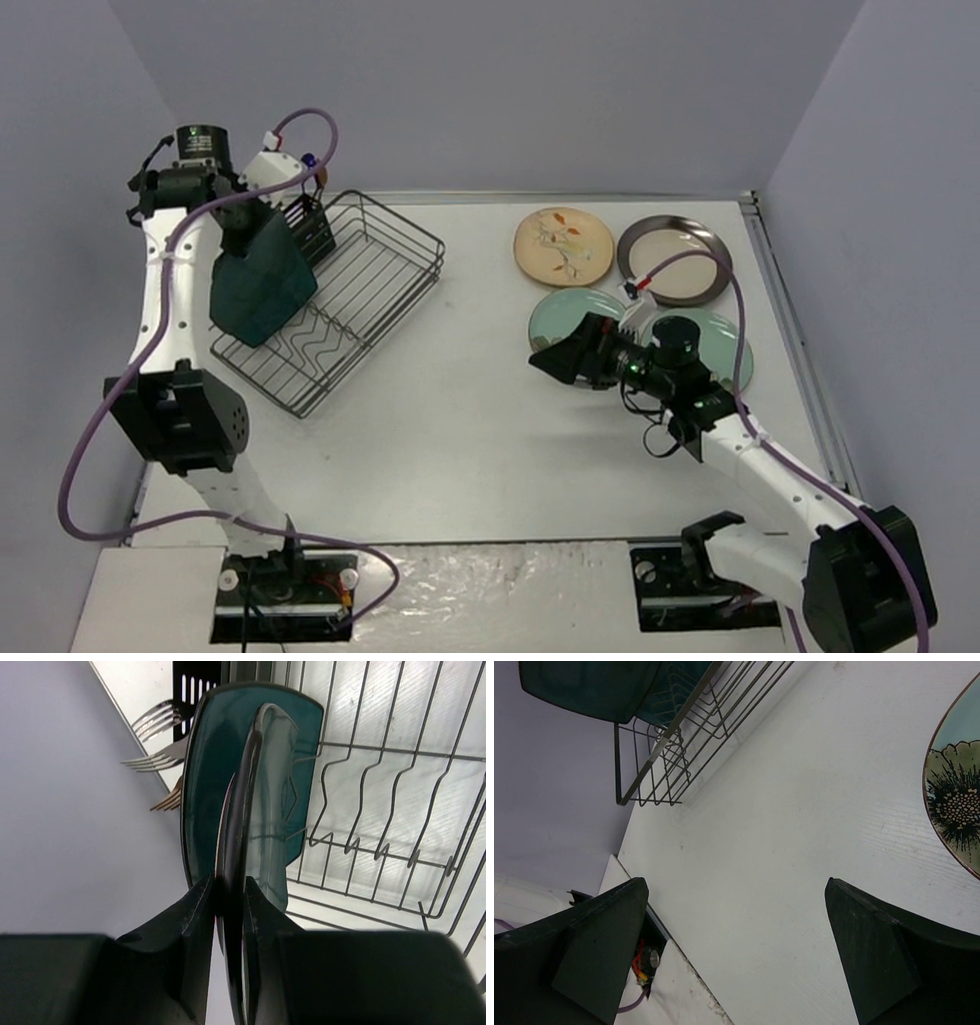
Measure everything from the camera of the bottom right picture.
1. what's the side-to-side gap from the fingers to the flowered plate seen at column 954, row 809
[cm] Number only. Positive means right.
+15.8
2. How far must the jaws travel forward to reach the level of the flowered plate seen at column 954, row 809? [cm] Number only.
7.7
